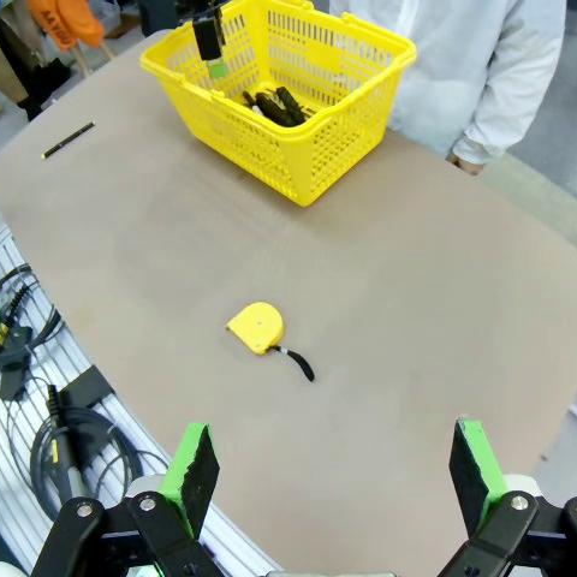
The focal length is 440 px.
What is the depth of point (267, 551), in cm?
43.7
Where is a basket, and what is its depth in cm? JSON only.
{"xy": [307, 72], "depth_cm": 68.4}
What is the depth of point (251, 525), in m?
0.450
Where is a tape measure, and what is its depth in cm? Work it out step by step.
Pixel: (255, 328)
Opposite edges: (242, 310), (314, 376)
Size in the image = √((314 − 242)² + (376 − 310)²) = 98 px
True size ≈ 12.2 cm
Distance from the camera = focal length × true size ÷ size in the image = 440 × 12.2 ÷ 98 = 54.8 cm
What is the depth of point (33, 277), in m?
0.776
